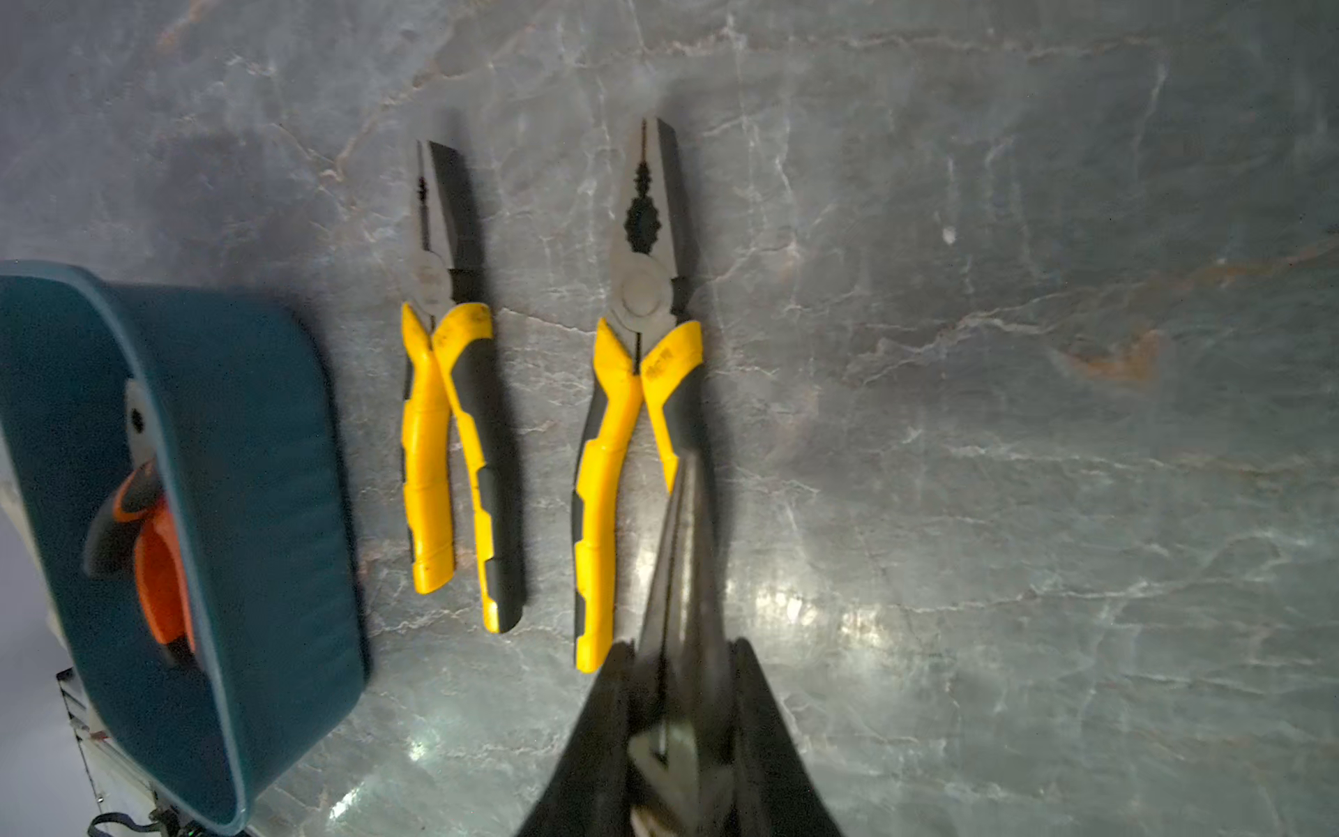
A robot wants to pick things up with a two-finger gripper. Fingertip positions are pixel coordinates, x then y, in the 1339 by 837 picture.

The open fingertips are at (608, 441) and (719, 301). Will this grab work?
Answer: No

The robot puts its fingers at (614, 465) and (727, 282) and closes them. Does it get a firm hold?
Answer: No

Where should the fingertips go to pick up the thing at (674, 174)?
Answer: [[570, 363], [766, 445]]

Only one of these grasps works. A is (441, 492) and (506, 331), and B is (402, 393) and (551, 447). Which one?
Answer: B

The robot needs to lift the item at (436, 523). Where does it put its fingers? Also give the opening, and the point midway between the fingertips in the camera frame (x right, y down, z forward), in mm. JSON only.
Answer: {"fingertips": [[402, 360], [515, 300]], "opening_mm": 66, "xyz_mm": [-86, -27, 184]}

